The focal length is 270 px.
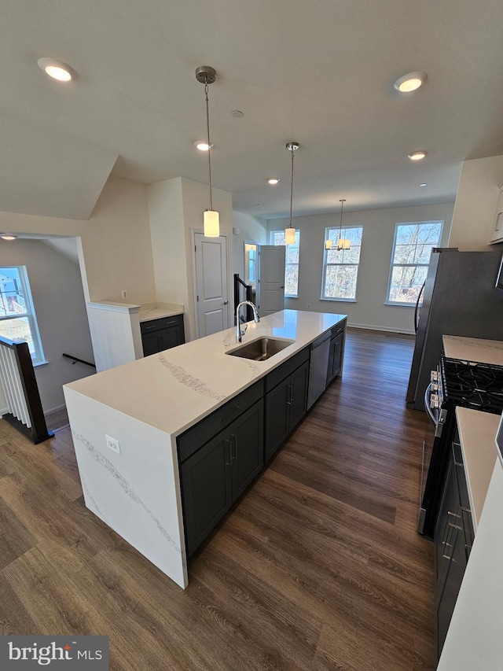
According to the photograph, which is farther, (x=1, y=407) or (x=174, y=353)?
(x=1, y=407)

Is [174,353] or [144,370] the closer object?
[144,370]

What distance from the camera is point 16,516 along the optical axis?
5.97ft

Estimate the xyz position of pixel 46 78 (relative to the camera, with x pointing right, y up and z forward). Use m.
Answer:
(-1.28, 1.61, 1.71)

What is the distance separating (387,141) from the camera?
261 cm

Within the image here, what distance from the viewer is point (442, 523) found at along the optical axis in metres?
1.37

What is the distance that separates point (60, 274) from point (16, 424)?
2493 millimetres

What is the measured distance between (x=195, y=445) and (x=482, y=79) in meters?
2.78

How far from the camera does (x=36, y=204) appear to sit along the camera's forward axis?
286 centimetres

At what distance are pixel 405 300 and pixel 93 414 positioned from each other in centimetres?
666

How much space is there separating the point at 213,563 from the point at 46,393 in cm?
415

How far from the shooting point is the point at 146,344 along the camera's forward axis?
3.68 m

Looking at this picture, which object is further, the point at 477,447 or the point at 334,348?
the point at 334,348

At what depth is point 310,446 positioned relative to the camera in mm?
2504

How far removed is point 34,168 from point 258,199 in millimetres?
3569

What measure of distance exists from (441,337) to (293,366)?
1.69m

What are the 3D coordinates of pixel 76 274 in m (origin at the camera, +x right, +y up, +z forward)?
(-2.92, 1.02, 4.53)

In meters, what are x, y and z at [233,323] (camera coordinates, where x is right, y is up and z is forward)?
(-0.33, 0.22, 5.07)

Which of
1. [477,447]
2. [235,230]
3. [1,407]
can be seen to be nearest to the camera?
[477,447]

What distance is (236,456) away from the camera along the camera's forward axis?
1740 millimetres

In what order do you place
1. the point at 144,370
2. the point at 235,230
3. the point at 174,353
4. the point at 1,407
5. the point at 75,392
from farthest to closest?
the point at 235,230 → the point at 1,407 → the point at 174,353 → the point at 144,370 → the point at 75,392

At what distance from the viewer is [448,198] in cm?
521

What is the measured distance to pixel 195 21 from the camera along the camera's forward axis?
1309 mm
